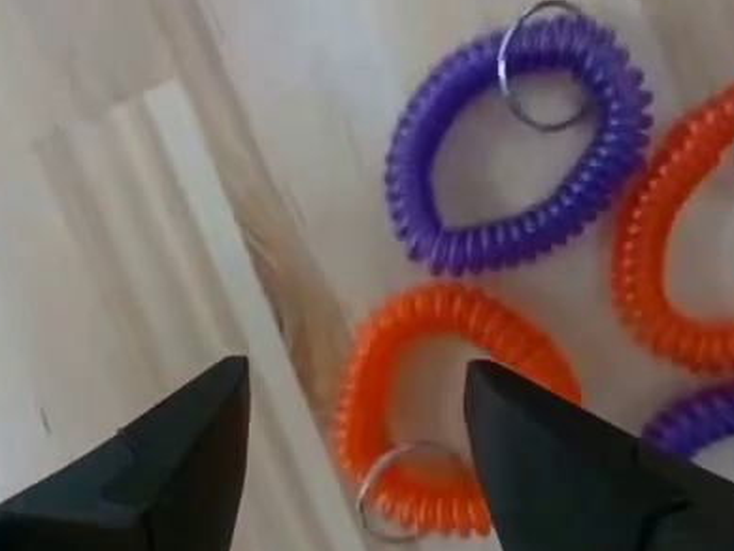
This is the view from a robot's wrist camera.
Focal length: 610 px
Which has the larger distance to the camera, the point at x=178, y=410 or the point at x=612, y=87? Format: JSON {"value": "point at x=612, y=87"}
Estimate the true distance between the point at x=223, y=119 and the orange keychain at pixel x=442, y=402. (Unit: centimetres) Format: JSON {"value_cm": 8.2}
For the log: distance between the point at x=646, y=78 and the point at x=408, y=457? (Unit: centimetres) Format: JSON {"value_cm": 9.5}
